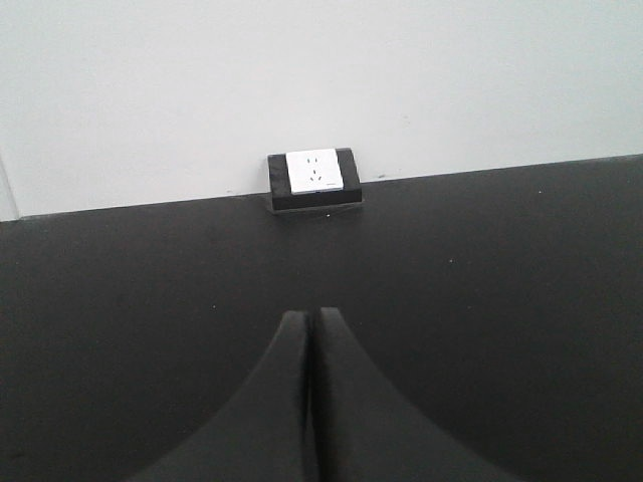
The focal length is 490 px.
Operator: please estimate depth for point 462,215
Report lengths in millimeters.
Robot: 734 millimeters.
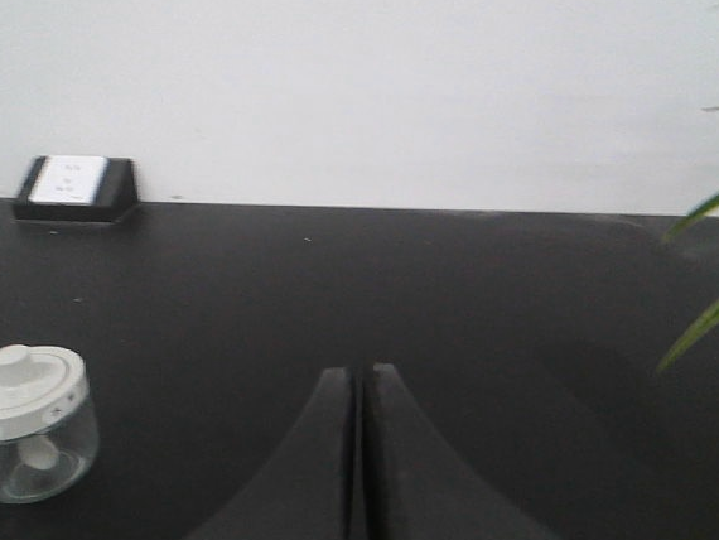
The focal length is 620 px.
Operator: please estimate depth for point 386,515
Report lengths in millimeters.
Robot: 74 millimeters.
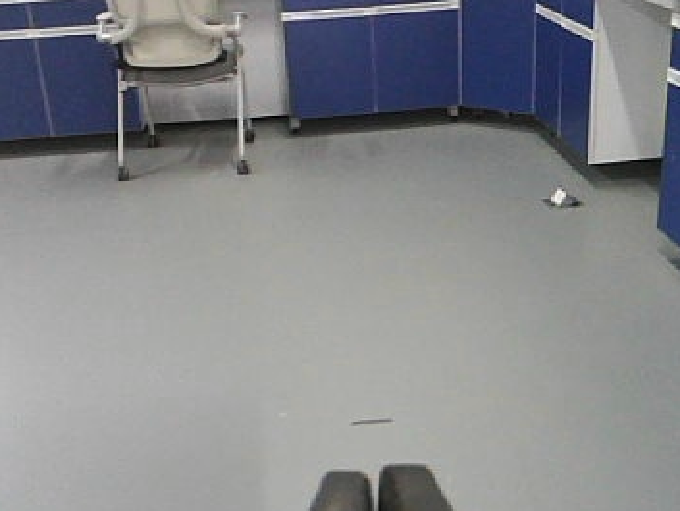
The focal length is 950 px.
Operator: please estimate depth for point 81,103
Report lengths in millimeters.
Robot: 4221 millimeters.
